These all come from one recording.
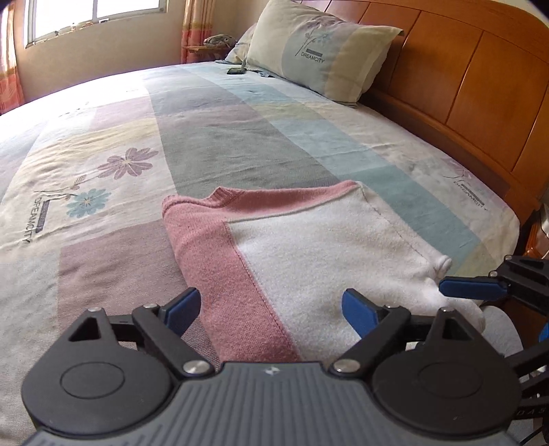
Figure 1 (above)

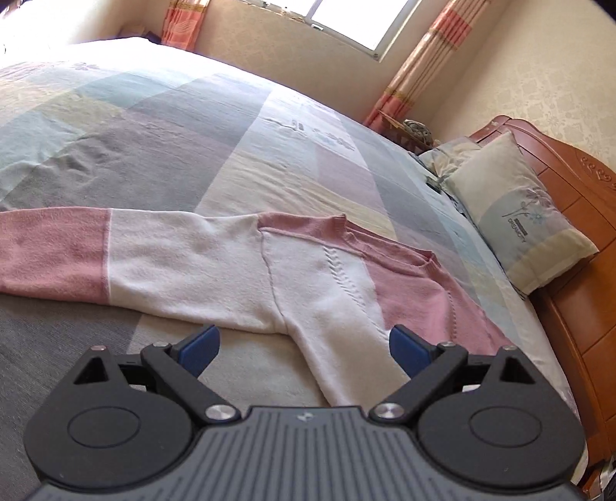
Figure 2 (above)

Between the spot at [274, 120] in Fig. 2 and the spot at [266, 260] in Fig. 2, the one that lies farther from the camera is the spot at [274, 120] in Fig. 2.
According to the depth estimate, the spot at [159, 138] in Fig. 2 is 39.9 cm from the camera.
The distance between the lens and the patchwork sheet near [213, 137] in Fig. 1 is 44.9 cm.
